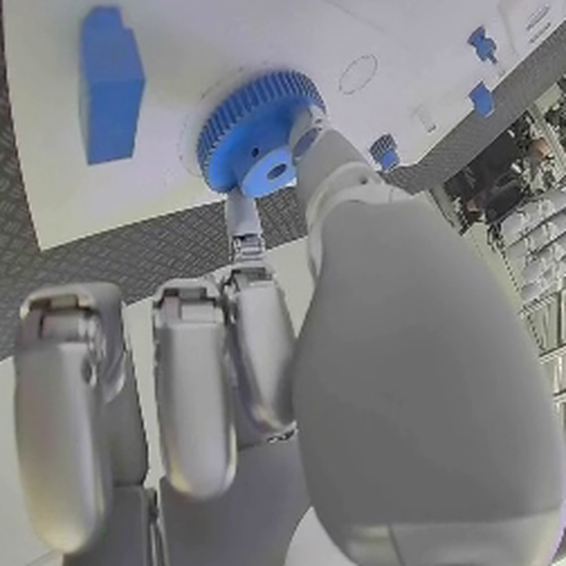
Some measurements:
Measure the straight-line distance from the gear seen at (254, 129) to the blue block seen at (111, 84). Roughly is fine. Reply in plain English.
Taking depth into account, the gear seen at (254, 129) and the blue block seen at (111, 84) are 7 cm apart.
Please tell me the depth of the blue block seen at (111, 84) as seen from the camera. Roughly is fine. Reply in plain English.
The depth at the blue block seen at (111, 84) is 5 cm.
Estimate the distance from the camera to pixel (201, 138). Roughly is fine. Reply in plain English.
The image puts pixel (201, 138) at a depth of 12 cm.
